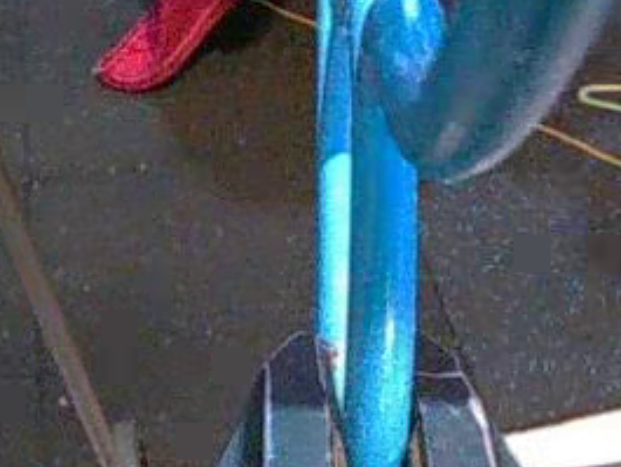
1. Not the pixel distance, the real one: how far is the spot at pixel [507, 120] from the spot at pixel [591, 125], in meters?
That's roughly 1.198 meters.
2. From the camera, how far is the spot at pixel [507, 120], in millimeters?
It's roughly 64 millimeters from the lens.
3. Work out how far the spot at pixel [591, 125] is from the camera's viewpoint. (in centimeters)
Approximately 120.6 centimeters.
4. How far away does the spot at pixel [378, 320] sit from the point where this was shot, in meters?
I'd say 0.083 meters.
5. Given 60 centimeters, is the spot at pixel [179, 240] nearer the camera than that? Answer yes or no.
no
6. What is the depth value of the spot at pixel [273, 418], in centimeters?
About 8.2 centimeters from the camera.
